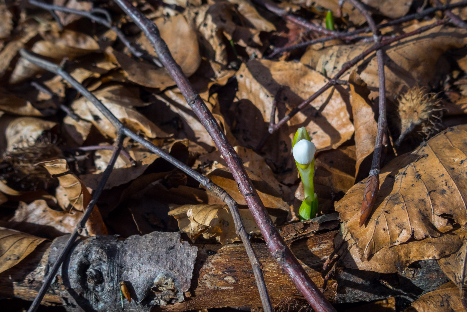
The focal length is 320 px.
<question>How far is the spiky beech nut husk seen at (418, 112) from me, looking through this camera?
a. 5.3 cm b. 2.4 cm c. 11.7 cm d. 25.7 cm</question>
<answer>c.</answer>
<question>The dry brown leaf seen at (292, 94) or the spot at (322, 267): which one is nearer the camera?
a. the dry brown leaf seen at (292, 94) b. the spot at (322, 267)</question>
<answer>b.</answer>
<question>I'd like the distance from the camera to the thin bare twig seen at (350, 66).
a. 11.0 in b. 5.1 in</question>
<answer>b.</answer>
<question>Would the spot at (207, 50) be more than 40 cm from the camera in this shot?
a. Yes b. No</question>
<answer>b.</answer>
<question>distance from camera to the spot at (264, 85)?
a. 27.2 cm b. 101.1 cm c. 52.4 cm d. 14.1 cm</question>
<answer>d.</answer>
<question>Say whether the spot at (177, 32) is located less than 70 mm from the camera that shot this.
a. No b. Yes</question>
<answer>a.</answer>
